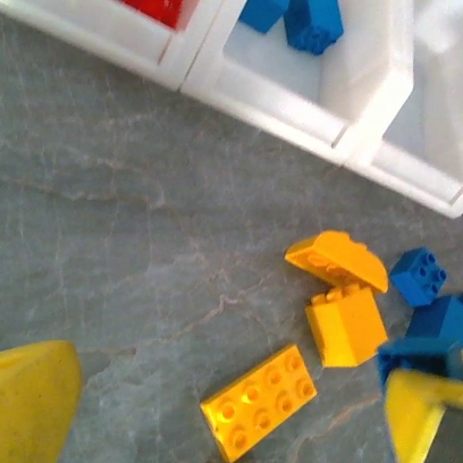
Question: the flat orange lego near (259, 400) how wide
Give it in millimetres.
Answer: 34

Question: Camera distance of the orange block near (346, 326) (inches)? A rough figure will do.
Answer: 10

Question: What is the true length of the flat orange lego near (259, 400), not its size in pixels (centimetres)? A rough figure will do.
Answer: 6

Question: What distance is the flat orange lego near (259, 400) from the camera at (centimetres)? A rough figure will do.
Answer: 24

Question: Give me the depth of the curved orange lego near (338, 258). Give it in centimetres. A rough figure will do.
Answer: 27

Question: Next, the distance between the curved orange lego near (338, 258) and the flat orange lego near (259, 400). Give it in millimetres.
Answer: 92

